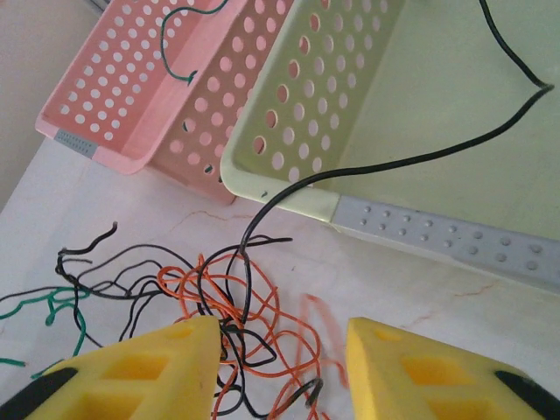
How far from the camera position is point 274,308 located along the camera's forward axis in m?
0.207

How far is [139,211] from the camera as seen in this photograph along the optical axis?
32.0 cm

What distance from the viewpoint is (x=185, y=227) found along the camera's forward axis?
0.277 metres

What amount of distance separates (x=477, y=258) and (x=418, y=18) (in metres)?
0.203

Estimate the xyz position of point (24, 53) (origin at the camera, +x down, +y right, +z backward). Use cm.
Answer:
(-26.2, -42.7, -57.2)

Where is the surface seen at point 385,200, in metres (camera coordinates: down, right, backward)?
(-0.005, 0.060, -0.193)

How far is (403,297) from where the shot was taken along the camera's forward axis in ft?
0.560

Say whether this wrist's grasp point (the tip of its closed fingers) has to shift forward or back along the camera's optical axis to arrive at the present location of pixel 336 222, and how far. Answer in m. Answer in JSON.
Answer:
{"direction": "forward", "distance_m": 0.019}

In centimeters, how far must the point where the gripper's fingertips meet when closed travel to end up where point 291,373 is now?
10.6

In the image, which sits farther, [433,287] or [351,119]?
[351,119]

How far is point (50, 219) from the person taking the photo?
413mm

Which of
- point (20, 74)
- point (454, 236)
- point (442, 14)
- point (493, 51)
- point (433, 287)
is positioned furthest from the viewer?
point (20, 74)

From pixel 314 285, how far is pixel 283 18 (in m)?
0.177

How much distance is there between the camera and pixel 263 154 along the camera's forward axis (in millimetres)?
168

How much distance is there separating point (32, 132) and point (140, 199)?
1.411 ft

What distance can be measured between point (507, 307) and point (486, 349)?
0.066 feet

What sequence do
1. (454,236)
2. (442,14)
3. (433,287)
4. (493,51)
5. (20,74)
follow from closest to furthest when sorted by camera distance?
(454,236), (433,287), (493,51), (442,14), (20,74)

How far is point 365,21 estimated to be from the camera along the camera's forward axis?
21.1 centimetres

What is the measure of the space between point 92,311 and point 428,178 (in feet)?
0.955

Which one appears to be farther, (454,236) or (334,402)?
(334,402)

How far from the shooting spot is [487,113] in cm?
18.0

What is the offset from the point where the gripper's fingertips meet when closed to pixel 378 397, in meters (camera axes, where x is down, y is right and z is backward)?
(0.003, 0.018, 0.027)

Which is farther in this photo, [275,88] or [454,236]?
[275,88]

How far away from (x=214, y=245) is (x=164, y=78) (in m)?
0.227

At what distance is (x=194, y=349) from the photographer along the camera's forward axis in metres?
0.072

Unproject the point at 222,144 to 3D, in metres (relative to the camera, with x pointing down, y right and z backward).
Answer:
(-0.043, -0.037, -0.229)

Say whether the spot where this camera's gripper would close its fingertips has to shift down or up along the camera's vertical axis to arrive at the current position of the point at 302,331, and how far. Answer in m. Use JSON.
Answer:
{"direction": "down", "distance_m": 0.034}
